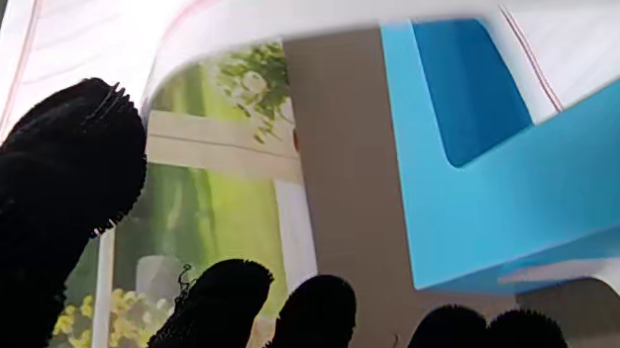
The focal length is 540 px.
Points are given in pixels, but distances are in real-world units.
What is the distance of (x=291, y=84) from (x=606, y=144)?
1.624 ft

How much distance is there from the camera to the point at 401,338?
0.406 metres

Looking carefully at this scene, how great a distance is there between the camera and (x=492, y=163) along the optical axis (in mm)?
247

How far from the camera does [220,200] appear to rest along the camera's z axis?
1.783ft

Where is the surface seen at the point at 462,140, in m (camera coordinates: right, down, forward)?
(0.073, -0.017, 0.286)

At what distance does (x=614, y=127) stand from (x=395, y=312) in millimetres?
250

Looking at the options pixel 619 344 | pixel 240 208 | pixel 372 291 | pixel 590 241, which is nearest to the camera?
pixel 590 241

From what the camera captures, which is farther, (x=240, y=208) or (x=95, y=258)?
(x=240, y=208)

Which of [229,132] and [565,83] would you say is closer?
[565,83]

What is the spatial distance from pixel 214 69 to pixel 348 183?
9.63 inches

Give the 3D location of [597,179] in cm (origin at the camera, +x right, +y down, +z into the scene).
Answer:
(9.4, 0.1, 20.1)

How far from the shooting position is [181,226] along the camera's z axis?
50.6 cm

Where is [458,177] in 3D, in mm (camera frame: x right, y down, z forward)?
(66, 1, 266)

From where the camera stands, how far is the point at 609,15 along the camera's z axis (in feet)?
0.859

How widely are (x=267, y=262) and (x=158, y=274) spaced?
0.360ft

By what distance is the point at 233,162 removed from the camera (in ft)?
1.894

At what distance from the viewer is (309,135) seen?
598mm

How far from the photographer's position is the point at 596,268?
0.813ft

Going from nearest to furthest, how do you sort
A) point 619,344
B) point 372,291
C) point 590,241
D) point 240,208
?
1. point 590,241
2. point 619,344
3. point 372,291
4. point 240,208

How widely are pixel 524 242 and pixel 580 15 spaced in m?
0.121

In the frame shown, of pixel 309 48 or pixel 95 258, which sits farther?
pixel 309 48

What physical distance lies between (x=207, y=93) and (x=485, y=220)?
428 mm

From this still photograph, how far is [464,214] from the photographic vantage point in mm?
262
